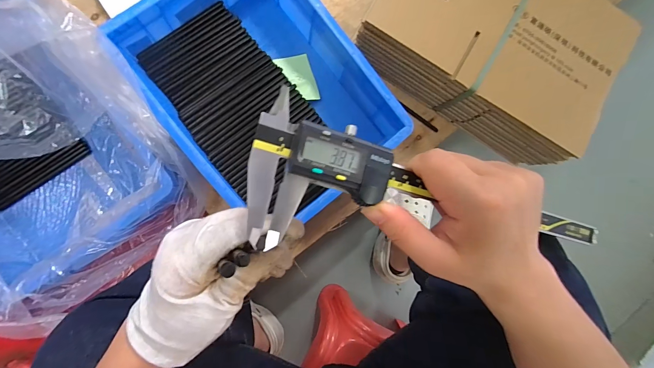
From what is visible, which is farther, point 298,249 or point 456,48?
point 298,249

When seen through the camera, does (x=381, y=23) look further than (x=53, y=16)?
Yes

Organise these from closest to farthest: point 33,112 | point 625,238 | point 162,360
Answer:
point 162,360
point 33,112
point 625,238

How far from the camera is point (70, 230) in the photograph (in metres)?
0.538

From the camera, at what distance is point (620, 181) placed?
949 mm

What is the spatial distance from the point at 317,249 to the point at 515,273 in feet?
1.787

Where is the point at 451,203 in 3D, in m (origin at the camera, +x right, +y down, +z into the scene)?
(0.068, 0.011, 0.166)

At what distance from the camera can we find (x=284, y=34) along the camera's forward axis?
1.896 ft

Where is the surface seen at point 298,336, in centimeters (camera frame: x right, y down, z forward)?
(-6.4, 34.4, 68.1)

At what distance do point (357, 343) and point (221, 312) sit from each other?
0.435 m

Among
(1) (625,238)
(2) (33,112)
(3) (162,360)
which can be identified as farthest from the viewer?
(1) (625,238)

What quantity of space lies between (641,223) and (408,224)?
3.622 ft

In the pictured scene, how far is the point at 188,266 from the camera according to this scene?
0.165 metres

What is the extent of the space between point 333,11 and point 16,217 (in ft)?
2.294

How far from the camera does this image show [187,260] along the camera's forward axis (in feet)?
0.545

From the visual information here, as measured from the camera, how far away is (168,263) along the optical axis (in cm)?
16.7

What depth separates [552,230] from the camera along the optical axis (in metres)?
0.231

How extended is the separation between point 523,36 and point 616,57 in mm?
168

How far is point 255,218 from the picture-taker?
0.152 m

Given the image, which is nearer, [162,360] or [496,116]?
[162,360]

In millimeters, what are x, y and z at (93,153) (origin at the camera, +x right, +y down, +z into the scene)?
(-431, -56, 558)

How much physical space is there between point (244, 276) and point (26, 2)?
0.444m

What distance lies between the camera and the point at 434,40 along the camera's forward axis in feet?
1.570
